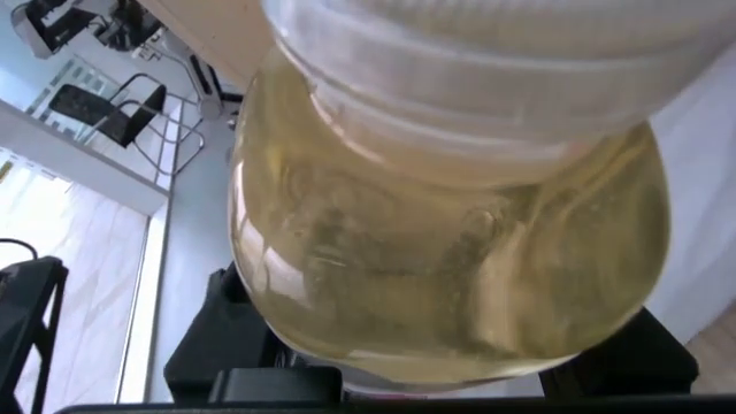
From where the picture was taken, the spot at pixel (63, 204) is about 312.6 centimeters away.
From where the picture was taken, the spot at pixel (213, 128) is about 263.0 centimeters away.
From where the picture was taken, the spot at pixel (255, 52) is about 56.7 centimeters away.
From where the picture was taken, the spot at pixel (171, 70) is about 269.5 centimeters away.
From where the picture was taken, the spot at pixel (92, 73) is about 274.8 centimeters away.
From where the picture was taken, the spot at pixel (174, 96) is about 281.4 centimeters away.
